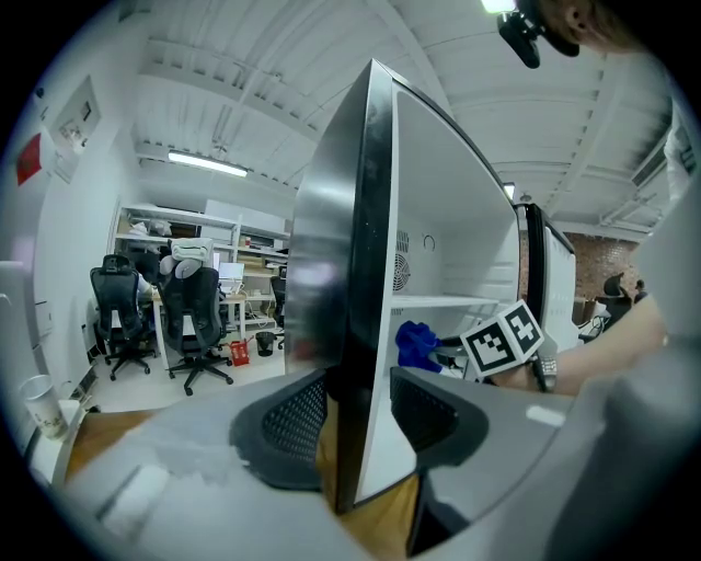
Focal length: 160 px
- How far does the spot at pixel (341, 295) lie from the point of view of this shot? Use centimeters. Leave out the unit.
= 9.5
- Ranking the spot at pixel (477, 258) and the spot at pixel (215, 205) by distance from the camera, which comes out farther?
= spot at pixel (215, 205)
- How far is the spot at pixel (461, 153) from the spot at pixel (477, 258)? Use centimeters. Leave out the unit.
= 27.2
